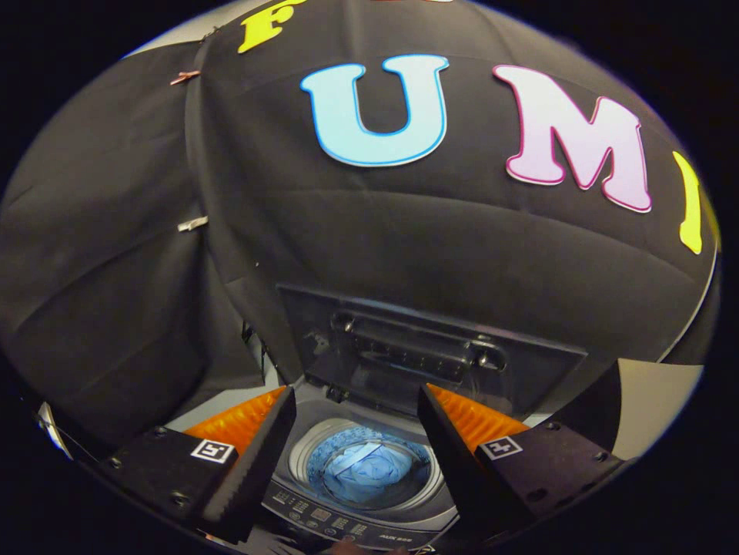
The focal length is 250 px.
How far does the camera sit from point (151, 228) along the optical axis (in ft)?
1.767

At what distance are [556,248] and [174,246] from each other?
3.393 feet

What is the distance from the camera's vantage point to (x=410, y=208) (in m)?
0.505

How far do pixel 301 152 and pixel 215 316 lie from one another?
2.534 ft

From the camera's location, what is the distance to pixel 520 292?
49.7cm

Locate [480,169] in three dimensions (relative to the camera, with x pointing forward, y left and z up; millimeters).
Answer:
(402, -211, 235)

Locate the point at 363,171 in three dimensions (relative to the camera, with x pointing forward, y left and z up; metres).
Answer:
(0.497, 0.010, 0.260)

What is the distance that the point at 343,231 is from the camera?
60.2cm

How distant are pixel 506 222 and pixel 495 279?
149 millimetres

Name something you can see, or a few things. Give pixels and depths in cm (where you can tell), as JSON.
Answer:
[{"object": "dark lid", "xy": [425, 356], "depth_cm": 23.3}, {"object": "top-loading washing machine", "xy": [352, 524]}]

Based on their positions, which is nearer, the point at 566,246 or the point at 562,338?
the point at 566,246

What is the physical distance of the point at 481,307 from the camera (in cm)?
56.2

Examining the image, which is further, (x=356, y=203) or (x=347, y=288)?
(x=347, y=288)

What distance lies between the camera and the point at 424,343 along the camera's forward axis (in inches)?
9.26

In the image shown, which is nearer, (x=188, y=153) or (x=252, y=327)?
(x=188, y=153)

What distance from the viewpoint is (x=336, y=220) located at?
59.3 cm

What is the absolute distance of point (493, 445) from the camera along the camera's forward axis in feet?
0.208

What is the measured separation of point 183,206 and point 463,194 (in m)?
0.807
